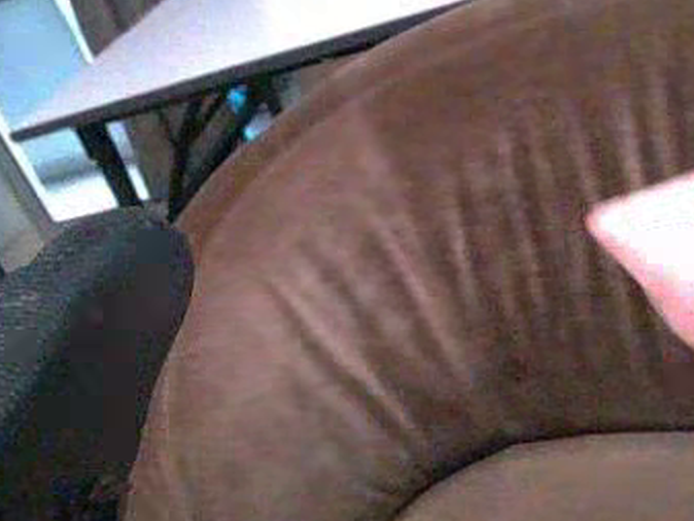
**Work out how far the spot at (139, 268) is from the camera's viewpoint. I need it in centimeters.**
8.7cm

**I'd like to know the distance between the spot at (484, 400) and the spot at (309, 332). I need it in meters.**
0.167m

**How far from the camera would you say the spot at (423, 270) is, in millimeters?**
691mm

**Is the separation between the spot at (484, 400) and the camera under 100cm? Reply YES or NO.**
YES

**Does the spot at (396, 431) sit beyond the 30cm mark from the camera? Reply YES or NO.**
YES

